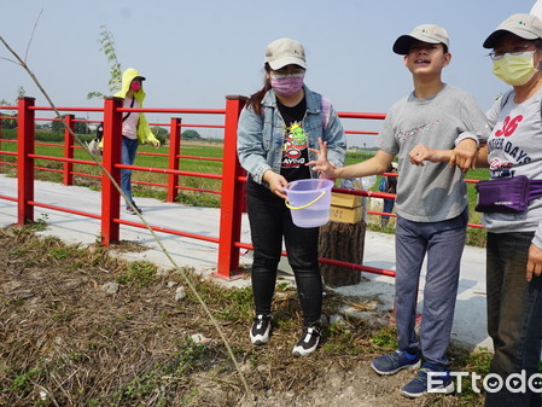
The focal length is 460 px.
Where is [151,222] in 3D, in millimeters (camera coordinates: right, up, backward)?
(-1329, -215, -5195)

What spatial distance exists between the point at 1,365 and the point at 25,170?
2.51 m

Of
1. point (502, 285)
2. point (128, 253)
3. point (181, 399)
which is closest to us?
point (502, 285)

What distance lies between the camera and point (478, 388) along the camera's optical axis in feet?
6.99

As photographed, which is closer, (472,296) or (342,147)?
(342,147)

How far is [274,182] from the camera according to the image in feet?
7.22

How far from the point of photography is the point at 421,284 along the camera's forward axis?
11.5 feet

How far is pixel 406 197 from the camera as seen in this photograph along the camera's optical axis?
2144mm

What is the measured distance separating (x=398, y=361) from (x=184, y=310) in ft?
4.47

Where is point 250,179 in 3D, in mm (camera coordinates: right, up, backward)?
(-111, 132, -2528)

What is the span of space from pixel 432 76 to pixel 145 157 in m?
29.4

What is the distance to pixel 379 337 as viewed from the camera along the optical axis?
8.40 feet

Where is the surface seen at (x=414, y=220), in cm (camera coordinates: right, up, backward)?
(66, -8, -209)

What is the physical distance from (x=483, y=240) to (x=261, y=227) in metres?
4.16

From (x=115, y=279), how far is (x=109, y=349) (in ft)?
2.85

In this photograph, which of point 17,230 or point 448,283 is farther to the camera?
point 17,230

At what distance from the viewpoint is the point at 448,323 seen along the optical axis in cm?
208

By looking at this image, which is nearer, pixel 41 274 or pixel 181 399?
pixel 181 399

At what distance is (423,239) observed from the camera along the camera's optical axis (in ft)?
7.05

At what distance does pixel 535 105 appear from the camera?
64.1 inches

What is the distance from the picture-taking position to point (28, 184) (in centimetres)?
468

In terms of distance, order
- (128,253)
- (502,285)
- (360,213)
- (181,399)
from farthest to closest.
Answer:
(128,253), (360,213), (181,399), (502,285)

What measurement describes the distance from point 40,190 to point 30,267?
13.3 feet
